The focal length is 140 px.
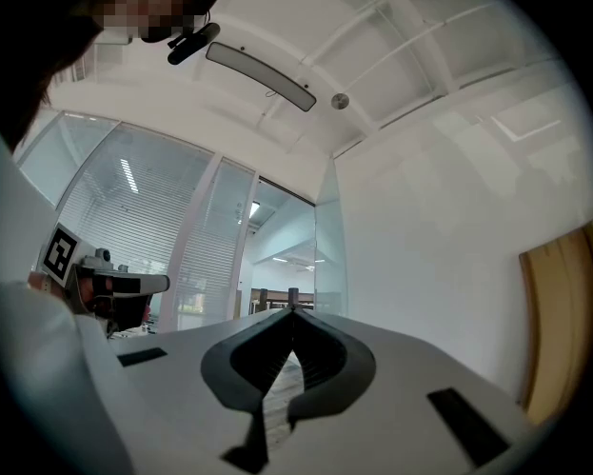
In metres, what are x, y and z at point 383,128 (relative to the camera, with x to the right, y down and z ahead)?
(1.375, -1.723, 1.758)

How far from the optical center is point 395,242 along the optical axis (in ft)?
4.242

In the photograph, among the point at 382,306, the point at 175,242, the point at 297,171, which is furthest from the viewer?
the point at 297,171

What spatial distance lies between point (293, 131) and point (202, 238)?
2.377 m

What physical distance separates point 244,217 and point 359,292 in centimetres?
143.5

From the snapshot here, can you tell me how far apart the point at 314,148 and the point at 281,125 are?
774 mm

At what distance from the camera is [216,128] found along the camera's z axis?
51.66 inches

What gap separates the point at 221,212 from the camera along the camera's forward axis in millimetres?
1152

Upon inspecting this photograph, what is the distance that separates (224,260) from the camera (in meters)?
1.066

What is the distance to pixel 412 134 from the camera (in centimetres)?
132.9

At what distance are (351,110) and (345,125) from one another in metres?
0.414

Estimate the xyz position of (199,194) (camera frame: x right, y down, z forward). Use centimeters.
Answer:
(-82.1, -36.4, 105.4)

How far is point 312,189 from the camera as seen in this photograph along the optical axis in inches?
80.23

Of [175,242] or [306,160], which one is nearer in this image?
[175,242]

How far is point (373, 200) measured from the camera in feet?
5.350

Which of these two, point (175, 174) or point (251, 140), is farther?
point (251, 140)

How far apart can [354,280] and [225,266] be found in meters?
1.358

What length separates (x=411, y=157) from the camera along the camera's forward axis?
130.1cm

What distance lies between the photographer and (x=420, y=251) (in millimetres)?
1067

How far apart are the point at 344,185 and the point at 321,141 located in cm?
110.1

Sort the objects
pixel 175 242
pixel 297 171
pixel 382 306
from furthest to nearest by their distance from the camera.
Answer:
pixel 297 171 → pixel 382 306 → pixel 175 242

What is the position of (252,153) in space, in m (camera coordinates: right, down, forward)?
(-0.523, -1.006, 1.540)

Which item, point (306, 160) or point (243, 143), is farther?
point (306, 160)
